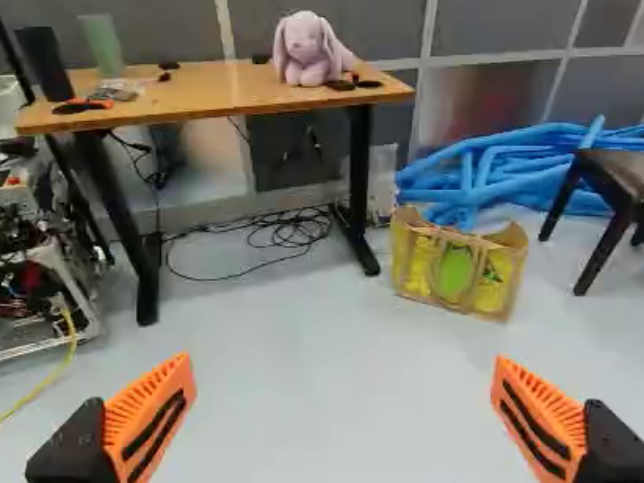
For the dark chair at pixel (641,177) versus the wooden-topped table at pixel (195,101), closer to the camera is the wooden-topped table.
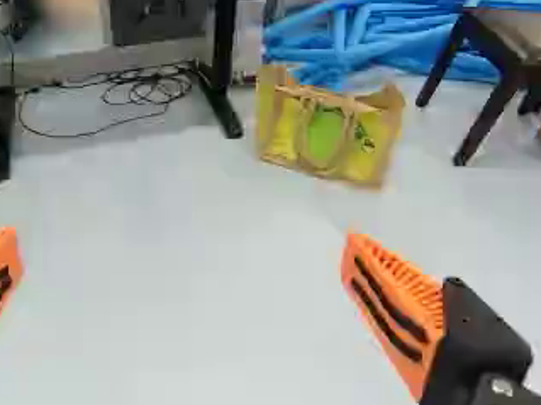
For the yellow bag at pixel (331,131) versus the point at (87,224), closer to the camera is the point at (87,224).
